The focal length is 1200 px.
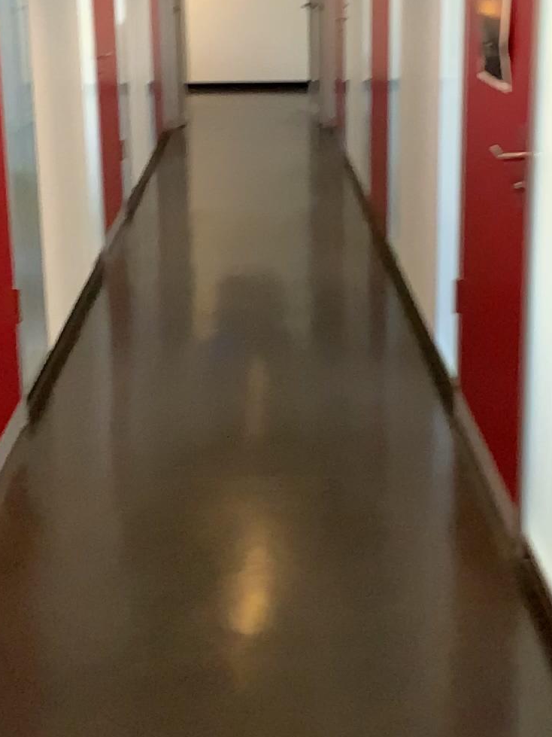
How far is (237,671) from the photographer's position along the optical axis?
2.78 m

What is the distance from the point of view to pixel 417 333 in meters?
4.93

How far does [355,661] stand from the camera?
282 cm

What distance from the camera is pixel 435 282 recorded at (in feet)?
14.5

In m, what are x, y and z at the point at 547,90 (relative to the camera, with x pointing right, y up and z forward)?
(0.59, 0.60, 2.55)

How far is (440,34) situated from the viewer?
13.7 feet

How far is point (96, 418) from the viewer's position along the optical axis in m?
4.22

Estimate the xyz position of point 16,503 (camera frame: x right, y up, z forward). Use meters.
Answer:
(-0.76, -0.39, 3.61)

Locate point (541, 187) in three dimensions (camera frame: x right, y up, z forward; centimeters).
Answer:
(60, 41, 267)

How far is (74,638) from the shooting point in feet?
9.54

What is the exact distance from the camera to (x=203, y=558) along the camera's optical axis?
327 cm

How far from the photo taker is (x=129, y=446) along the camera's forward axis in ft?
13.1
